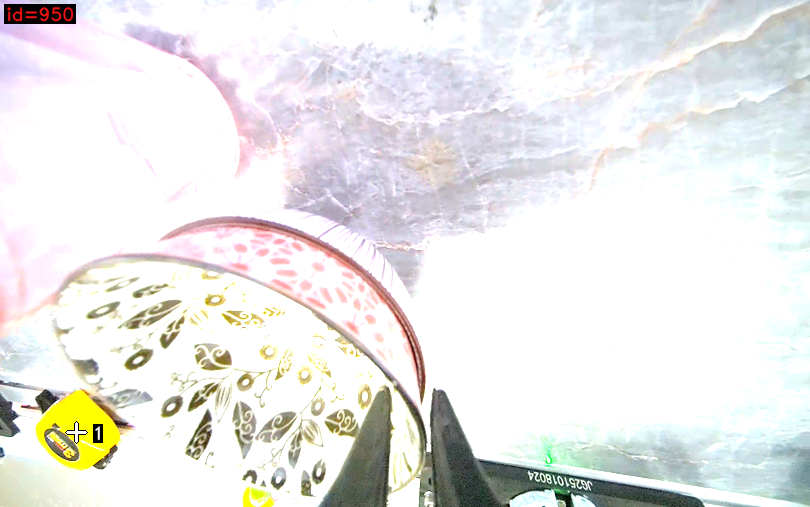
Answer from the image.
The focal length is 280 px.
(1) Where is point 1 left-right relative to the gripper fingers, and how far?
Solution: Approximately 27.6 centimetres to the left.
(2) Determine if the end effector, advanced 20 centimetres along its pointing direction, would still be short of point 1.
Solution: no
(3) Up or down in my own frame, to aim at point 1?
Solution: I'd say down.
